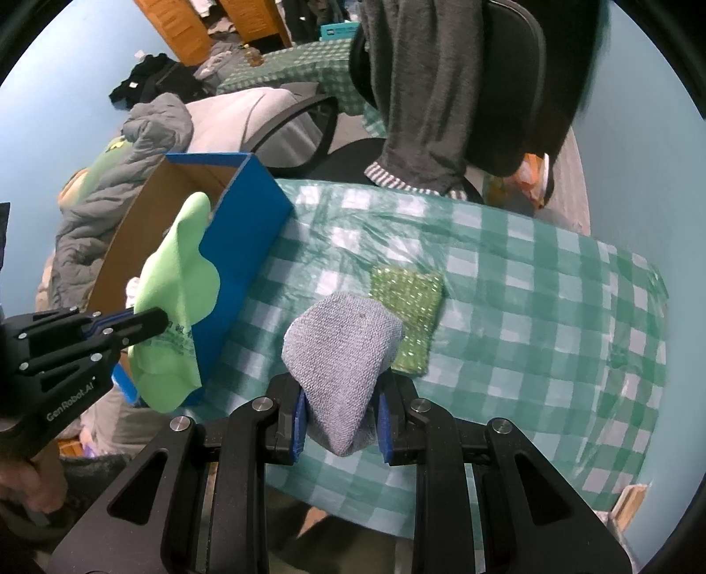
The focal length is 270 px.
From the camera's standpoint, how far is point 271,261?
13.46 inches

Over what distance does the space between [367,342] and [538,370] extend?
243 millimetres

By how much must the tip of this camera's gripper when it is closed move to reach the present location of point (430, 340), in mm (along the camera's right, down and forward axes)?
(89, 18, 132)

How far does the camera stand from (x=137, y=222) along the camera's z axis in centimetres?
34.3

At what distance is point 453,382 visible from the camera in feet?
0.793

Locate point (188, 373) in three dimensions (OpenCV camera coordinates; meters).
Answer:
(-0.112, 0.063, 0.169)

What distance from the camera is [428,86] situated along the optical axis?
0.409 metres

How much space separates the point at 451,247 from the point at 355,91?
4.562 ft

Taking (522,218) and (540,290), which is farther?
(522,218)

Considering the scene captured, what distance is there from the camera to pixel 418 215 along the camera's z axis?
1.006 feet

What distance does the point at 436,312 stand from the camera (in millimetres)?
269

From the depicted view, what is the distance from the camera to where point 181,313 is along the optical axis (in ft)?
0.539

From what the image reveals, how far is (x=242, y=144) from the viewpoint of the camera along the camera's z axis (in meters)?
0.907

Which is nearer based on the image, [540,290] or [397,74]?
[540,290]

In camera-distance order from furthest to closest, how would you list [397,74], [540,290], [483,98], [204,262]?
[397,74], [483,98], [540,290], [204,262]

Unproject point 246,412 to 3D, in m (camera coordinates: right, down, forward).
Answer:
(-0.029, 0.039, 0.074)

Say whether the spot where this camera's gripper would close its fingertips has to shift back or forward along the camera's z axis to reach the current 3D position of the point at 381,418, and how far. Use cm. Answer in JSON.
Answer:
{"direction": "back", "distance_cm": 4.8}

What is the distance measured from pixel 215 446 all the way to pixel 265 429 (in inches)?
0.65

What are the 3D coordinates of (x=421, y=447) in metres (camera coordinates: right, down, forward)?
(0.022, 0.045, 0.064)

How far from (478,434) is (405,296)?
0.209 metres

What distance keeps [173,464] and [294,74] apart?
1.707 m

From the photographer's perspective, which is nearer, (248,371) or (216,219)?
(216,219)

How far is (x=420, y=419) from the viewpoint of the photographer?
7.1 cm

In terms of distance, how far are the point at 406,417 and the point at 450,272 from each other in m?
0.231

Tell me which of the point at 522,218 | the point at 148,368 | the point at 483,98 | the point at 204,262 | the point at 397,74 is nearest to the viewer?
the point at 148,368

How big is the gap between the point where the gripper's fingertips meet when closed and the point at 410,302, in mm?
154

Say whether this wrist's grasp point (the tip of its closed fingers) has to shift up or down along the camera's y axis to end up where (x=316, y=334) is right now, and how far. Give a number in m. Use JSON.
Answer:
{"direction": "up", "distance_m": 0.020}
